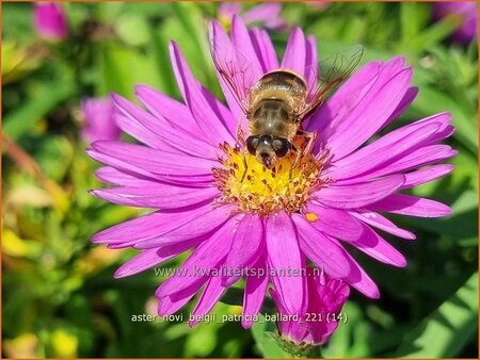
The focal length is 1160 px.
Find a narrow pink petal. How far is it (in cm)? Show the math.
Location: (157, 196)
Edges: (90, 192), (218, 195)
Size in the image = sqrt((218 - 90)**2 + (195 - 192)**2) = 128 px
Actual size ~ 1.2 cm
Depth = focal length * actual size / size in the image = 1160 * 1.2 / 128 = 10.9 cm
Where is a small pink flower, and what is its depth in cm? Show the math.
Location: (267, 198)
Edges: (97, 195), (452, 150)
Size in the image = sqrt((452 - 97)**2 + (195 - 150)**2) = 358 px
Actual size ~ 3.5 cm
Depth = focal length * actual size / size in the image = 1160 * 3.5 / 358 = 11.3 cm
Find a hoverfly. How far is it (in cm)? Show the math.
Location: (278, 98)
Edges: (240, 107), (356, 65)
Size in the image = sqrt((356 - 240)**2 + (107 - 65)**2) = 123 px
Actual size ~ 1.2 cm
Depth = focal length * actual size / size in the image = 1160 * 1.2 / 123 = 11.3 cm
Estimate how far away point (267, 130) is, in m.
0.115
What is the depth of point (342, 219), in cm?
10.6
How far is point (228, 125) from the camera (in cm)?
12.3
